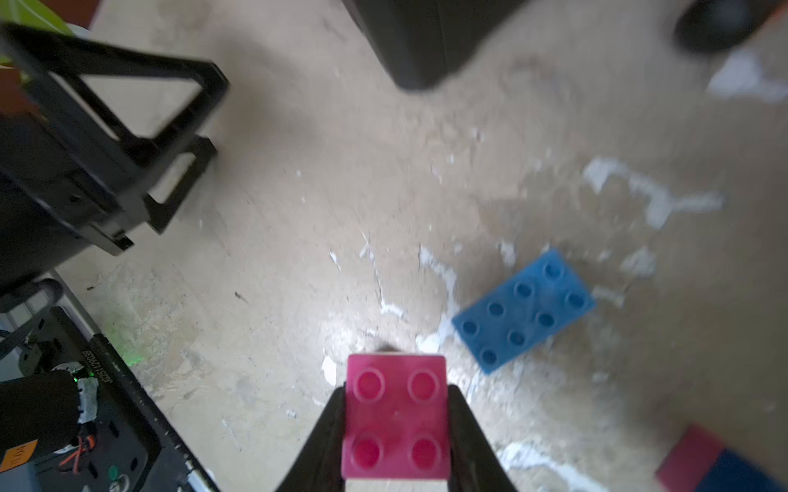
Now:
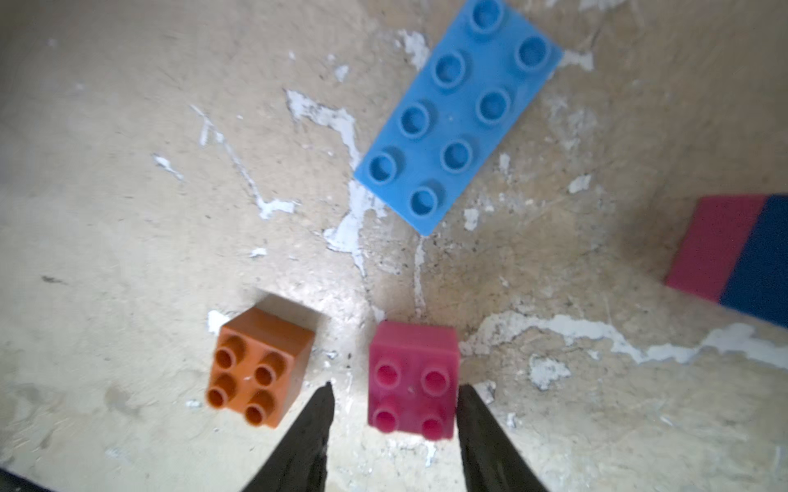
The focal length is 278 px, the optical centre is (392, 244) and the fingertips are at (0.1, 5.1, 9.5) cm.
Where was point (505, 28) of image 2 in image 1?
[563, 280]
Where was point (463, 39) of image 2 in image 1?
[537, 276]
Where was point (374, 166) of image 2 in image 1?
[465, 325]
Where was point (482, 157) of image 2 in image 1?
[533, 343]
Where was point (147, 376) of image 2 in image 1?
[269, 381]
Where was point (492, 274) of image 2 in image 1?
[524, 413]
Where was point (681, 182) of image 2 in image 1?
[677, 406]
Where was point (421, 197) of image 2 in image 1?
[489, 353]
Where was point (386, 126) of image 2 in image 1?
[478, 303]
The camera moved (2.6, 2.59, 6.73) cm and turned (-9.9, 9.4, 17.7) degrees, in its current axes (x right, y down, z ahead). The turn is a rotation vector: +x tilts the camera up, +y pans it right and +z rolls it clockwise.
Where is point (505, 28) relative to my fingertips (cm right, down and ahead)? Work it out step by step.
In image 1: (563, 280)
Lens distortion: small, but non-square pixels can throw off triangulation
Depth by eye: about 8.1 cm
Right of the camera: about 3.3 cm
Down from the camera: about -5.9 cm
From the fingertips = (right, down, depth) - fingertips = (3.3, -5.9, 8.1) - (0.1, 5.1, 9.5) = (3.2, -11.0, -1.4) cm
Between the fingers? no
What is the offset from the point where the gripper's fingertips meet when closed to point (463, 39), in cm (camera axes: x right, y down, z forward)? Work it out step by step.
In image 1: (537, 276)
Lens distortion: small, but non-square pixels can throw off triangulation
Depth by eye: about 8.3 cm
Right of the camera: about 2.1 cm
Down from the camera: about -5.7 cm
From the fingertips = (right, down, depth) - fingertips = (2.1, -5.7, 8.3) - (0.1, 5.1, 9.5) = (2.0, -10.8, -1.2) cm
Between the fingers? no
